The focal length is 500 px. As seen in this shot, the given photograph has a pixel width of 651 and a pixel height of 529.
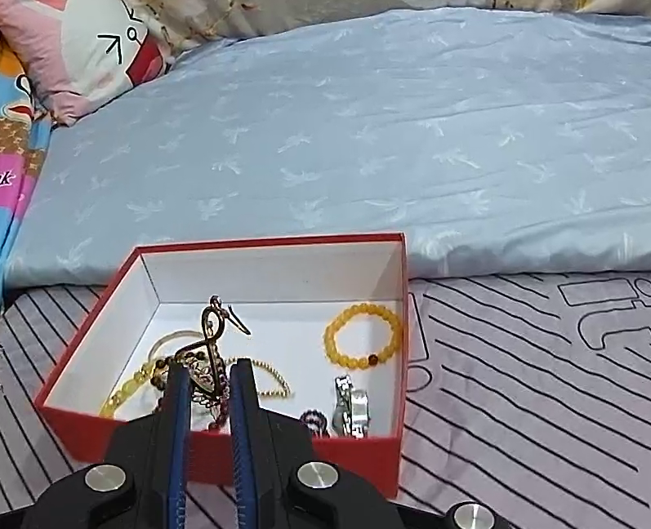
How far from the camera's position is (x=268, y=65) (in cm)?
91.3

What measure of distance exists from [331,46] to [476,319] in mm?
751

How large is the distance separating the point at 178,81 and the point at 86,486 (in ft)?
3.279

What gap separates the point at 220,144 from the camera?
2.090ft

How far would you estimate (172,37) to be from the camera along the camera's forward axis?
1080mm

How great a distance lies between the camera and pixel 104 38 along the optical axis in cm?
87.2

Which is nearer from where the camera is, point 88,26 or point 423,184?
point 423,184

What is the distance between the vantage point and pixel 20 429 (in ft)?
1.092

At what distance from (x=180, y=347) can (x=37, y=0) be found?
797 mm

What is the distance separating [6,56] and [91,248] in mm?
630

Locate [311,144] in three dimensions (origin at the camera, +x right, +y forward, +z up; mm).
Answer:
(-14, 607, 146)

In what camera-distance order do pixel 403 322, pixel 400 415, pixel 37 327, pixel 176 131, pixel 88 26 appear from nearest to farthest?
pixel 400 415 → pixel 403 322 → pixel 37 327 → pixel 176 131 → pixel 88 26

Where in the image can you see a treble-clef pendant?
(218,330)

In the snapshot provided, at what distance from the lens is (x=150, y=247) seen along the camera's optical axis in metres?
0.414

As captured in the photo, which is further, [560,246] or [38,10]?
[38,10]

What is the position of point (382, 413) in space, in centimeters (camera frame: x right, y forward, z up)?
(4.1, 32.7, -9.8)

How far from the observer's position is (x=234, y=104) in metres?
0.762

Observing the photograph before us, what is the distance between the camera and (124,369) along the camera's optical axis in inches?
15.07
